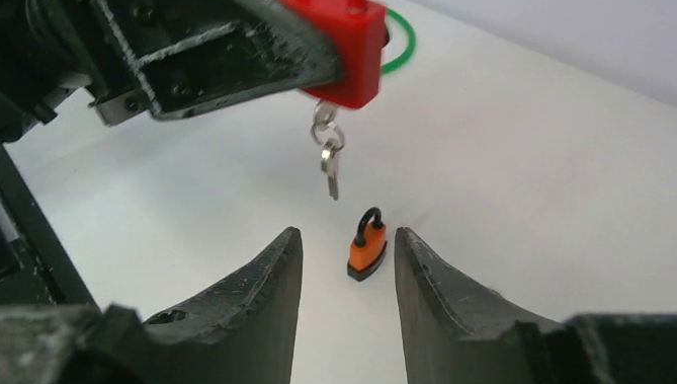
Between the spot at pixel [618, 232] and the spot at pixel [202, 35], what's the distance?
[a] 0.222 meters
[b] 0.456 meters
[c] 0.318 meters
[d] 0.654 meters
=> b
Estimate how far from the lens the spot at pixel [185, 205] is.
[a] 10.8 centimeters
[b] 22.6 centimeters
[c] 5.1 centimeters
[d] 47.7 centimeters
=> d
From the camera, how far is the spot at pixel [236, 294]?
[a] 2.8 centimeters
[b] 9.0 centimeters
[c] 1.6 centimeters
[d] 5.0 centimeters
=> b
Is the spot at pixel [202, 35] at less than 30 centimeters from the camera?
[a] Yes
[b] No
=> a
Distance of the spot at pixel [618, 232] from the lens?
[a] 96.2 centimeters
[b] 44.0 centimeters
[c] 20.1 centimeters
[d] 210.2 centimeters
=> b
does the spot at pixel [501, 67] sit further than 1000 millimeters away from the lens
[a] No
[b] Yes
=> a
